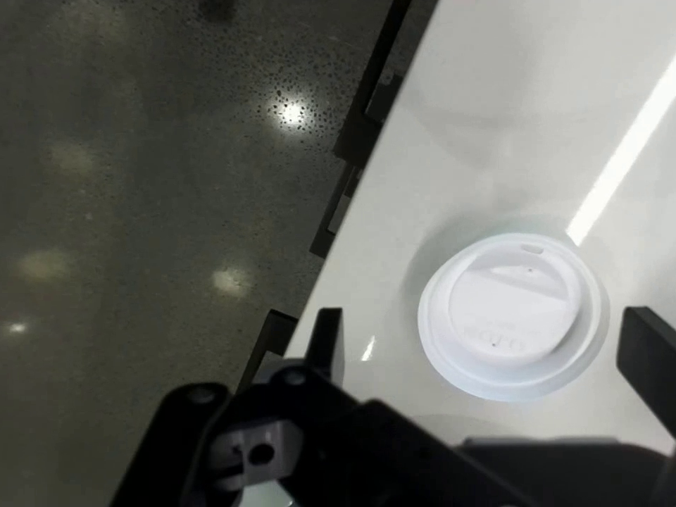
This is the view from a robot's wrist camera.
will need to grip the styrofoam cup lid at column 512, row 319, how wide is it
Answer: Approx. 93 mm
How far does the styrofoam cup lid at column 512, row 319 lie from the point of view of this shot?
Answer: Approx. 270 mm
